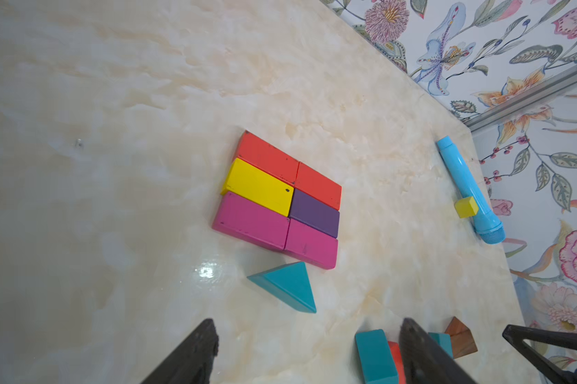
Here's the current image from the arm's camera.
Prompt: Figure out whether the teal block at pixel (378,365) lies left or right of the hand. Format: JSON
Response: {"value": "right"}

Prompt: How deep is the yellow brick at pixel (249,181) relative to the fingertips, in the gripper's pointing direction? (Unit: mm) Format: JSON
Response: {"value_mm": 122}

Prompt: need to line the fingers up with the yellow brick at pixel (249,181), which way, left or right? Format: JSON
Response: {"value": "left"}

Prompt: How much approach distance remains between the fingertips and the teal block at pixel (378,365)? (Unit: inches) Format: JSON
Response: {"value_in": 2.5}

